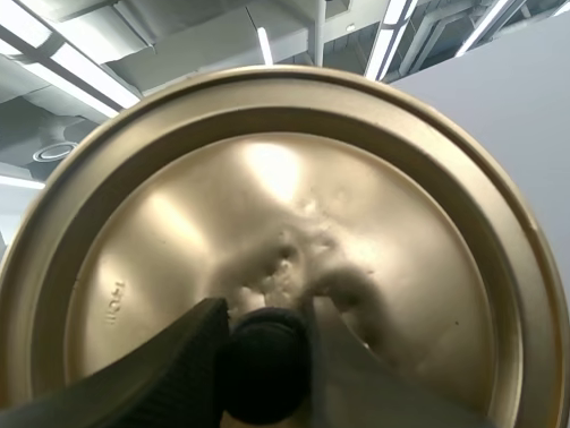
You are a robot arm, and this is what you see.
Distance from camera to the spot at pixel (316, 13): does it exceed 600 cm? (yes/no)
No
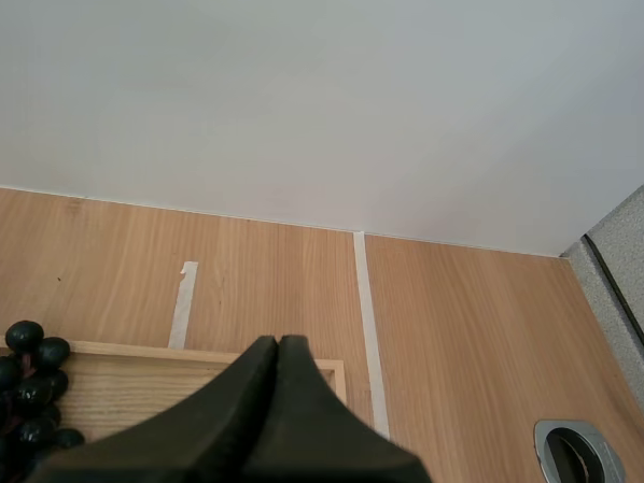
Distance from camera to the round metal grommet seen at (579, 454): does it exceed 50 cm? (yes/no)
No
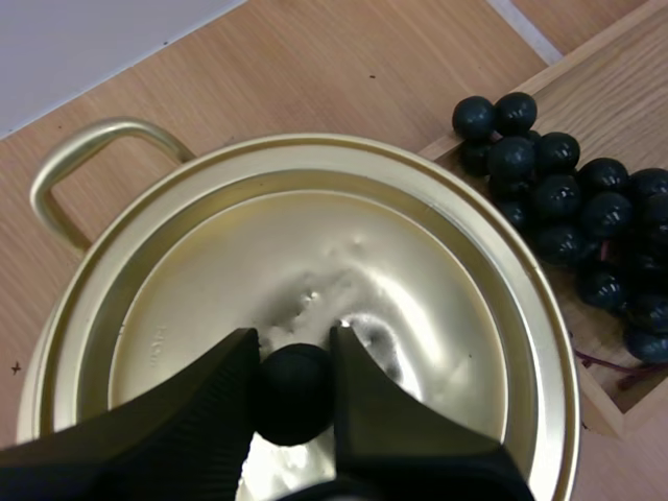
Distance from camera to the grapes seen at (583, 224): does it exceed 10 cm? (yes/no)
Yes
